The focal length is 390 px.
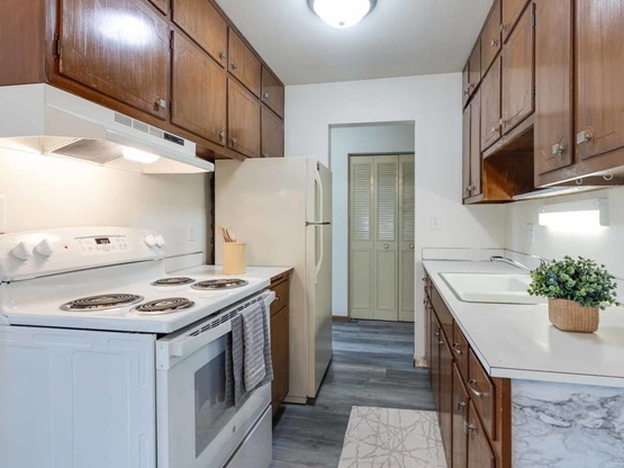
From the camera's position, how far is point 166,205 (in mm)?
2272

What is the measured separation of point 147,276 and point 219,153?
849 millimetres

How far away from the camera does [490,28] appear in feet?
7.30

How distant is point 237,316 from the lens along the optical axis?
153cm

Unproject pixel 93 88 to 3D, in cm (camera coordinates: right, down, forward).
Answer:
(-72, -48, 127)

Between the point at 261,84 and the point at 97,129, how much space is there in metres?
1.86

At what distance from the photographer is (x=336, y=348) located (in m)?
3.73

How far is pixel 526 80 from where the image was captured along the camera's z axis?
164 cm

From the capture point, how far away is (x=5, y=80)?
1.10m

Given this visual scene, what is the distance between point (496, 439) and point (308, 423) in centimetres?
160

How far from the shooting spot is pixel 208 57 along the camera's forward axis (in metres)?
2.09

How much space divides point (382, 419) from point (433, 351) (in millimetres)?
517

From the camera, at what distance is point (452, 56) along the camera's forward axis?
2839 millimetres

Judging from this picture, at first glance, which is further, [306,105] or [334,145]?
[334,145]

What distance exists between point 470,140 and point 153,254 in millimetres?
2234

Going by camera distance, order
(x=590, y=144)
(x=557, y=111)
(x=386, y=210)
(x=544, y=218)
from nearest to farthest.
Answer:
(x=590, y=144) < (x=557, y=111) < (x=544, y=218) < (x=386, y=210)

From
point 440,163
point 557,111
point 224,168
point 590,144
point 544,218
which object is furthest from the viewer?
point 440,163

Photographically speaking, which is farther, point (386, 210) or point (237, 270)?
point (386, 210)

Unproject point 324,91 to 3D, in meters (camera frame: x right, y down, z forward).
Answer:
(0.10, -1.21, 3.34)

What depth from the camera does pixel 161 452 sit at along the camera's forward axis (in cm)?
109

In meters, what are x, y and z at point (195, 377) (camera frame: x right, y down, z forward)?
(-0.38, 0.47, 1.27)

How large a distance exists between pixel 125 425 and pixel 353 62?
269 centimetres

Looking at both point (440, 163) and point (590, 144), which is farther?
point (440, 163)
